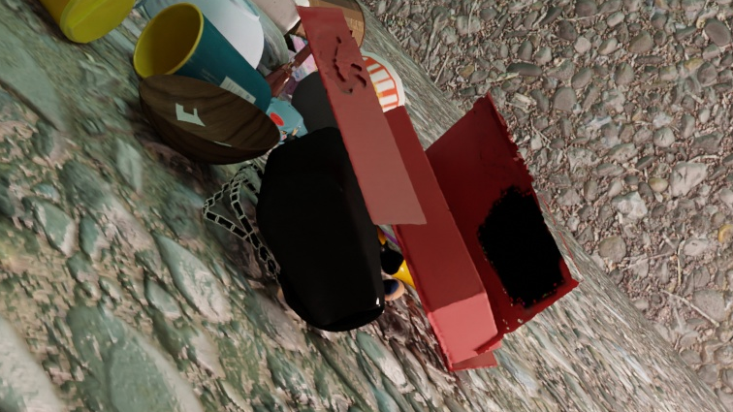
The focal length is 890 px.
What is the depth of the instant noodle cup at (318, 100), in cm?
109.3
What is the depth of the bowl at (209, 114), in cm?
71.0
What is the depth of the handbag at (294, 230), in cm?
68.3
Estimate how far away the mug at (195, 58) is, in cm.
81.0
